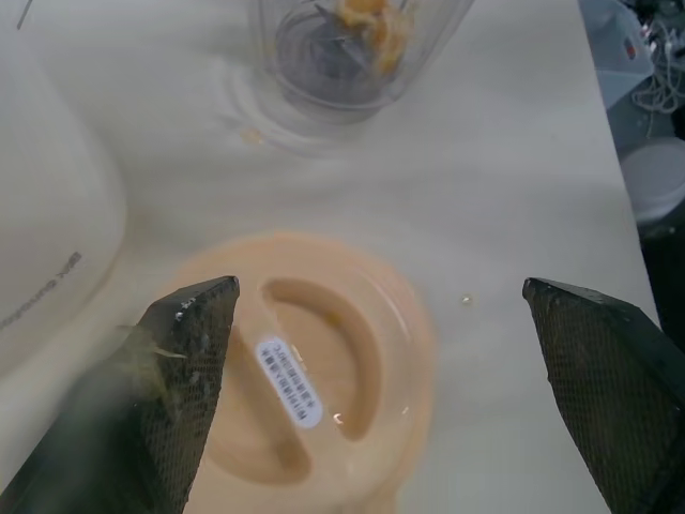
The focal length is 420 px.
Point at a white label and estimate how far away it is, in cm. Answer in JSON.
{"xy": [298, 396], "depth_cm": 15.2}
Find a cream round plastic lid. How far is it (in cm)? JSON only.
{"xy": [322, 418], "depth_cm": 15.0}
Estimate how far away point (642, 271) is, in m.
0.228
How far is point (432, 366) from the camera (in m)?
0.176
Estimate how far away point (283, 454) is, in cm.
14.7
